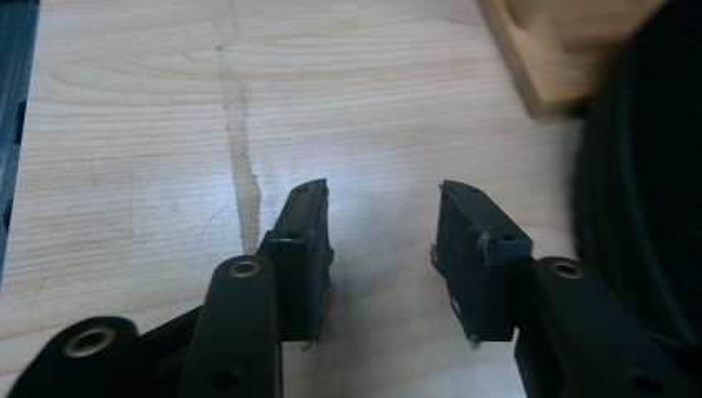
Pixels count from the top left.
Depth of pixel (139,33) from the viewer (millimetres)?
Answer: 157 millimetres.
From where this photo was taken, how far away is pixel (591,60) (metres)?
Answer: 0.146 metres.
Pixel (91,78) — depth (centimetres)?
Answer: 14.7 centimetres.
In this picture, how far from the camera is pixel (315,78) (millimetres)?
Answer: 150 millimetres.
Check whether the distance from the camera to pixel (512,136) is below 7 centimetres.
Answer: No.
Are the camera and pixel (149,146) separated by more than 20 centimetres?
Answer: No.
